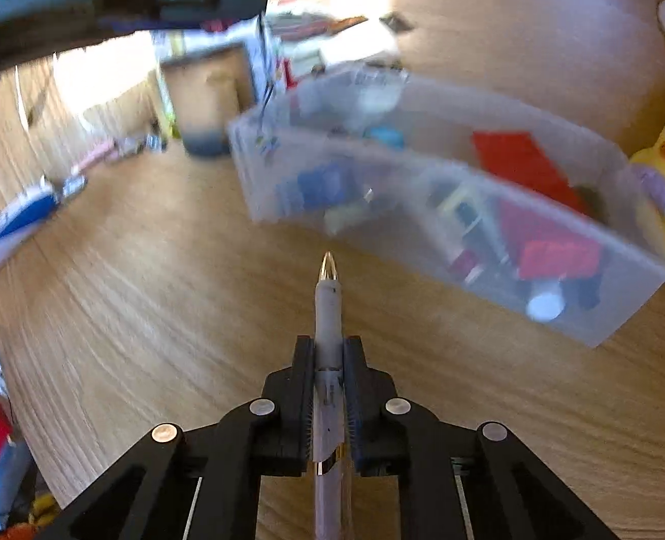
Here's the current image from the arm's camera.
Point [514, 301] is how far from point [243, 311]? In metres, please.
around 0.153 m

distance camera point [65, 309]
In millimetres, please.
around 174 mm

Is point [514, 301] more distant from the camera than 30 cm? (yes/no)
no

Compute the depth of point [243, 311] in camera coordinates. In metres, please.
around 0.171 m

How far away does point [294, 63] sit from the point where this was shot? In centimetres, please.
around 28.5 cm

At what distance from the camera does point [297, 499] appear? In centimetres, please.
around 10.5 cm

